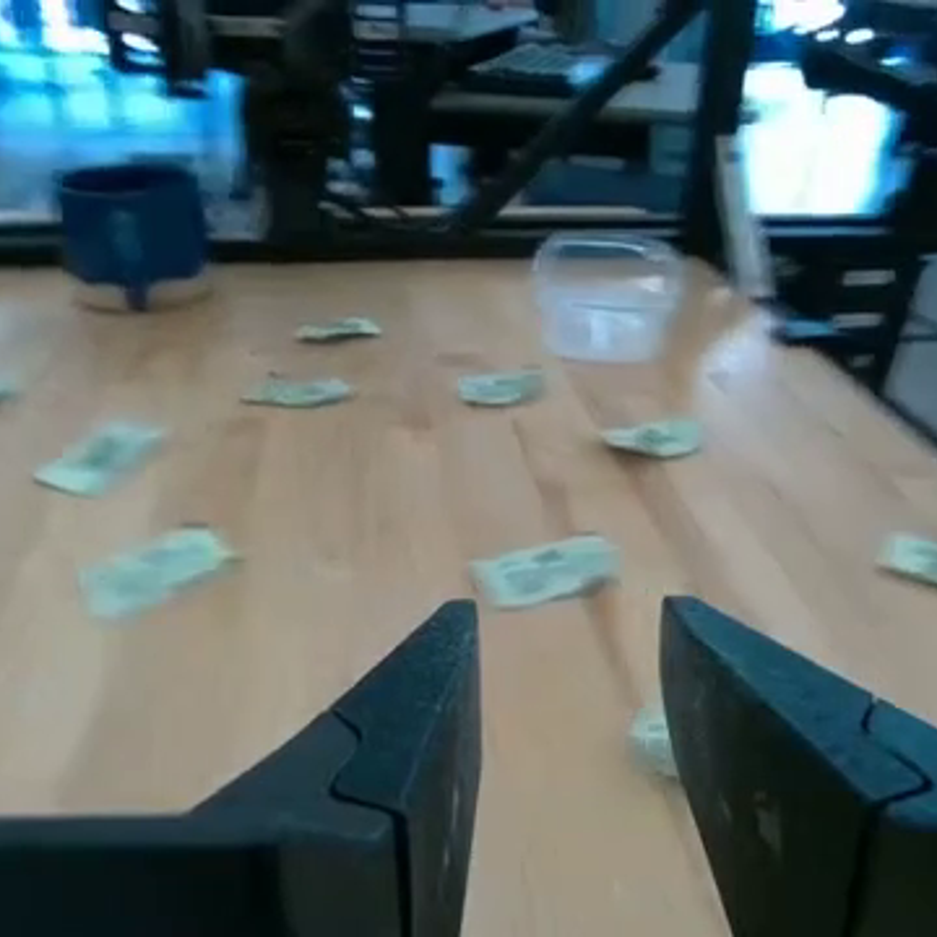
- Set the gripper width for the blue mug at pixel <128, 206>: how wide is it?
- 9.4 centimeters.
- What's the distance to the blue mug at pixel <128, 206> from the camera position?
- 56.1 centimeters.
